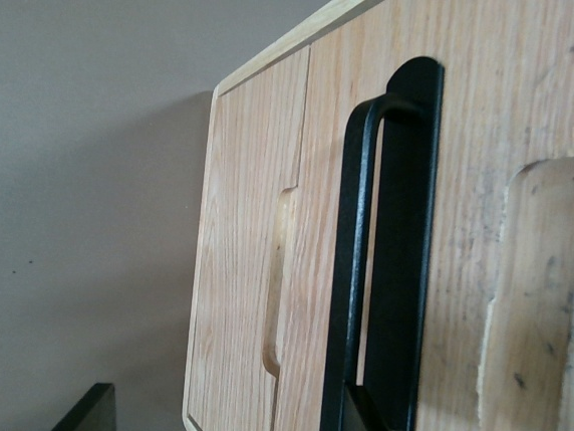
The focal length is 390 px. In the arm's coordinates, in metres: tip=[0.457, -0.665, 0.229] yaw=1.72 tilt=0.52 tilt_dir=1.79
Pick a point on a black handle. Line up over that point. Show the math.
Black handle: at (377, 272)
Spot straight below the gripper: (120, 278)
Error right in the picture ≈ 0.065 m
Error up in the picture ≈ 0.039 m
Picture right, in the arm's axes = (cos(yaw), sin(yaw)) = (cos(1.72), sin(1.72)) = (-0.149, 0.989)
Picture up, in the arm's axes = (-sin(yaw), cos(yaw)) = (-0.989, -0.149)
Move = error right × picture right + error up × picture up = 0.065 × (-0.149, 0.989) + 0.039 × (-0.989, -0.149) = (-0.048, 0.058) m
Goal = tip + move = (0.457, -0.665) + (-0.048, 0.058) = (0.409, -0.607) m
Distance to move = √((-0.048)² + 0.058²) = 0.075 m
Lined up before the move (within 0.02 m)? 0.075 ≥ 0.02, so no
